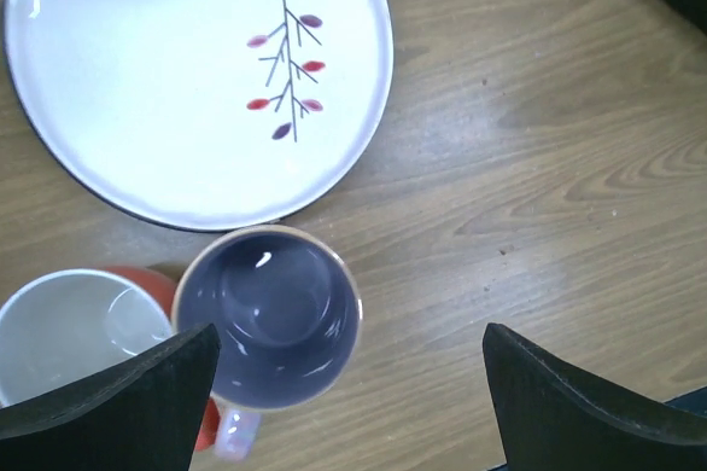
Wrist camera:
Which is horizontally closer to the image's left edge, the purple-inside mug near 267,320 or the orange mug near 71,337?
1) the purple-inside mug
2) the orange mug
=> 2)
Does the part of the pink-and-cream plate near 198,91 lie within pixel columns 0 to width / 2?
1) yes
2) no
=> 1)
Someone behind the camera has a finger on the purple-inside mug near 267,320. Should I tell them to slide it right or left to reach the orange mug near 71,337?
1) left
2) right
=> 1)
